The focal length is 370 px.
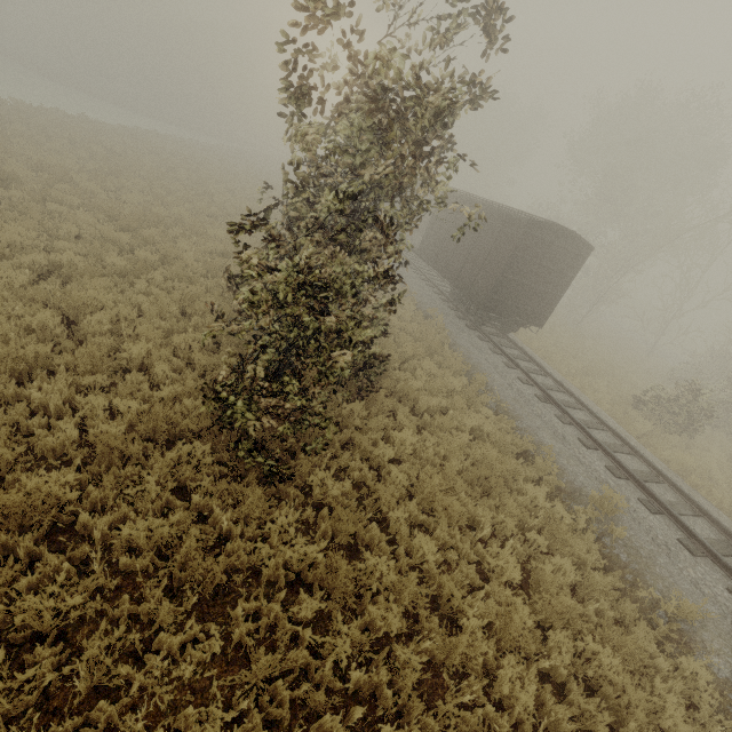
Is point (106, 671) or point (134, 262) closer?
point (106, 671)

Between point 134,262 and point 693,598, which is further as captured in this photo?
point 134,262

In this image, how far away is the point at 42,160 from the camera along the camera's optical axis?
1427cm

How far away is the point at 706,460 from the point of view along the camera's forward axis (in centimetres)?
1270

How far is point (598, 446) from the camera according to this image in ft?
33.9

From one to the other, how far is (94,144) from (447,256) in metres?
20.5

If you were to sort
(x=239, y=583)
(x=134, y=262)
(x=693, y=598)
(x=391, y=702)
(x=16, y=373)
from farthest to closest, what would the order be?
(x=134, y=262) > (x=693, y=598) > (x=16, y=373) > (x=239, y=583) > (x=391, y=702)

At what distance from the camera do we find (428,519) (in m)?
6.51

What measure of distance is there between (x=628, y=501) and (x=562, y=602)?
4.52 meters

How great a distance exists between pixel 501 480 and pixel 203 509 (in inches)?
221

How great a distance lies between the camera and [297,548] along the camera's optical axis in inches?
189

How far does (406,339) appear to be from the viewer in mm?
13211

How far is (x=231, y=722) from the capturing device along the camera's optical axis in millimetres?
3629

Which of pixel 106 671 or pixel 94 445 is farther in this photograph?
pixel 94 445

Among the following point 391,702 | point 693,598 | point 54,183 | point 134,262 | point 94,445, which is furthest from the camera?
point 54,183

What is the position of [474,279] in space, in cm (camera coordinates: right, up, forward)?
(458, 366, 1549)

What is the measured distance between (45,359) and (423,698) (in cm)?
784

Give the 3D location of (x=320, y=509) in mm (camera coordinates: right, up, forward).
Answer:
(-758, -2407, 6137)

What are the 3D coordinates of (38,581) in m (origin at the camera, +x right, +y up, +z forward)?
(-3.49, -2.29, 3.89)

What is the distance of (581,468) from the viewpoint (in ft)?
30.9
